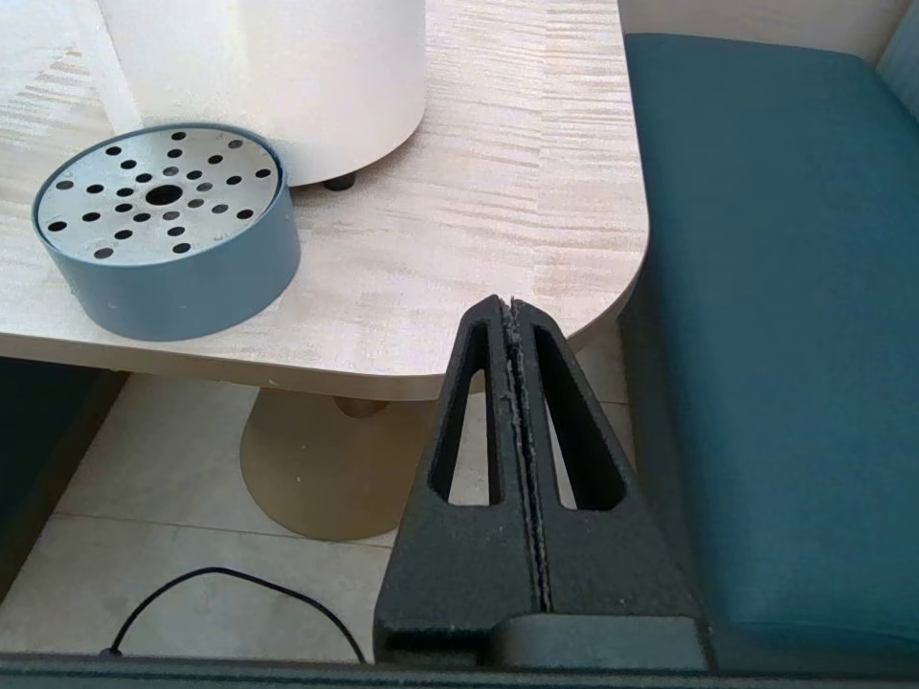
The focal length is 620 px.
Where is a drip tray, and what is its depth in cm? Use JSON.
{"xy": [164, 235], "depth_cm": 28.4}
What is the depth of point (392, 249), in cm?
35.0
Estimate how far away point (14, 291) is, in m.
0.314
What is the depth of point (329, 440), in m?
1.057
